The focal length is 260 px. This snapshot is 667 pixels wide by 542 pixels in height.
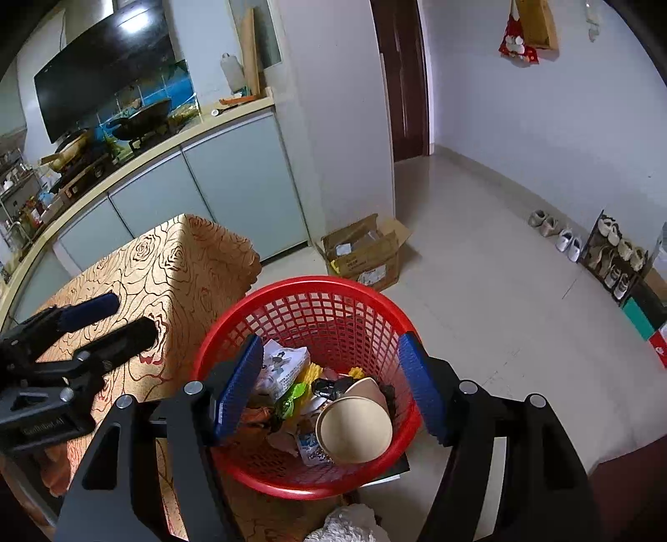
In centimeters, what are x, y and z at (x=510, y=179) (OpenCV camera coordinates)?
(125.4, -65.7, 138.2)

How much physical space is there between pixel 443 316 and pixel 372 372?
2.455 feet

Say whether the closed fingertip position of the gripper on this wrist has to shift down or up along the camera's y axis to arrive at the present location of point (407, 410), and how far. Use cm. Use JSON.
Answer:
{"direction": "down", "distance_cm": 6.8}

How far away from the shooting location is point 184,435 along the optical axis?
0.051 metres

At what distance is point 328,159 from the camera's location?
778 millimetres

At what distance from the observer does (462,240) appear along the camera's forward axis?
3.902ft

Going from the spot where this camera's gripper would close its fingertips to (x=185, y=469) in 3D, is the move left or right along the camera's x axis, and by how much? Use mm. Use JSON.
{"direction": "left", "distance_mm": 36}

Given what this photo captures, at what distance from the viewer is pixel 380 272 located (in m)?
0.996

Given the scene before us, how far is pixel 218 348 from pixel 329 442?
14.4cm

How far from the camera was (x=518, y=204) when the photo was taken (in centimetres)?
132.5

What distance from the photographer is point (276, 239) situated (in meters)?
1.215

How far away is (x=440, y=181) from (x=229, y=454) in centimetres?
186.2

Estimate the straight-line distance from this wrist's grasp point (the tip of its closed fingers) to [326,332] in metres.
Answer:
0.173

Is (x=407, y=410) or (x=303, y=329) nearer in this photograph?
(x=407, y=410)

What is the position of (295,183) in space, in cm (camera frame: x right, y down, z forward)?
(-15.3, -39.1, 105.2)

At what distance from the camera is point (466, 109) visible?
139.4cm

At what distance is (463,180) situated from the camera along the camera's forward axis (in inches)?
62.58

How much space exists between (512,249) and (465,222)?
316 millimetres

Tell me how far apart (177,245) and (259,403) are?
0.277 metres

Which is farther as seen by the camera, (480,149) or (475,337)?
(480,149)

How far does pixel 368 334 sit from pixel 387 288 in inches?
32.61

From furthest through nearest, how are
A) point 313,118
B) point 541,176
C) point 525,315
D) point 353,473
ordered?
point 541,176 → point 525,315 → point 313,118 → point 353,473

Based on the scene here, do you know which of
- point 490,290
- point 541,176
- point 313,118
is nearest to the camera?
point 313,118

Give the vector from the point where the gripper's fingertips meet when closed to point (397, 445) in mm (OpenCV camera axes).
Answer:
(44, 79, 12)

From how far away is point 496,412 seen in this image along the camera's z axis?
0.061 meters

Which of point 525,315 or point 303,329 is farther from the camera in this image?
point 525,315

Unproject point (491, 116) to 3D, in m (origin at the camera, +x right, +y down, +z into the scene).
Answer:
(1.085, -1.070, 1.241)
